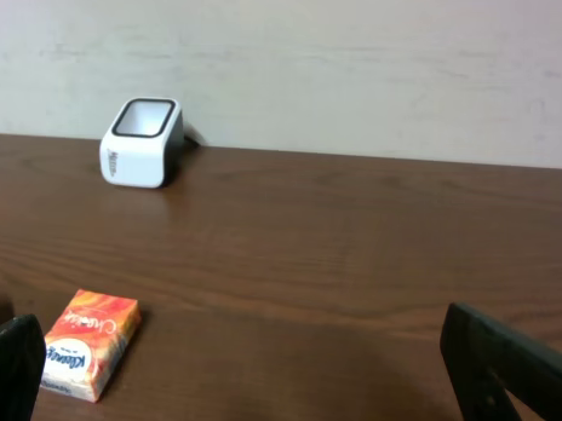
Q: How close are the fingertips to the orange box at <87, 336>, distance-wise, in inches? No need to be exact. Digits only.
A: 8
